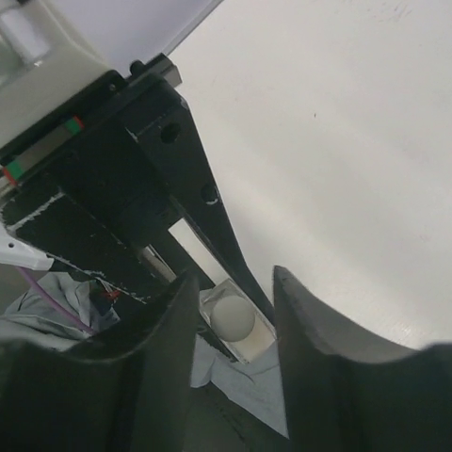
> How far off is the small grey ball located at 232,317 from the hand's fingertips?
Approx. 2.5 centimeters
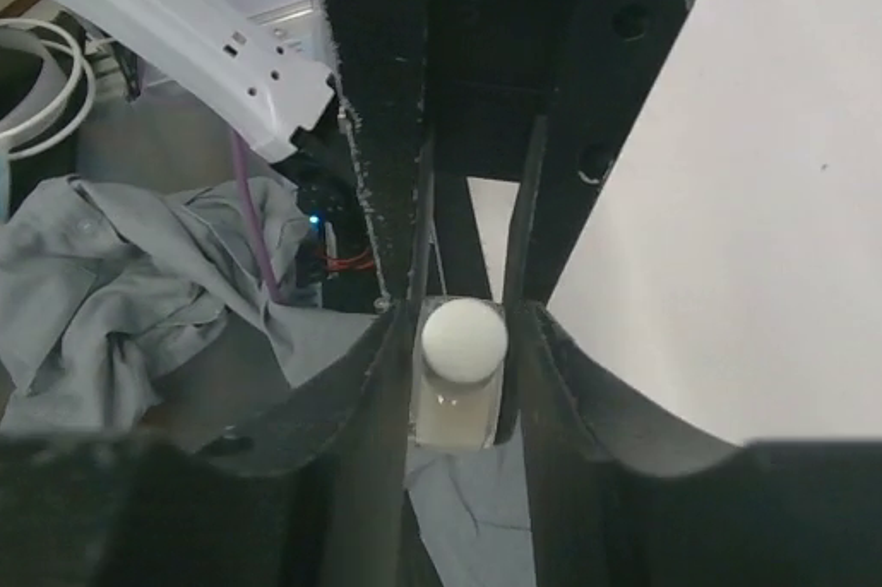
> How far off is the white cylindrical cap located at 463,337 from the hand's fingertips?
Approx. 2.2 centimeters
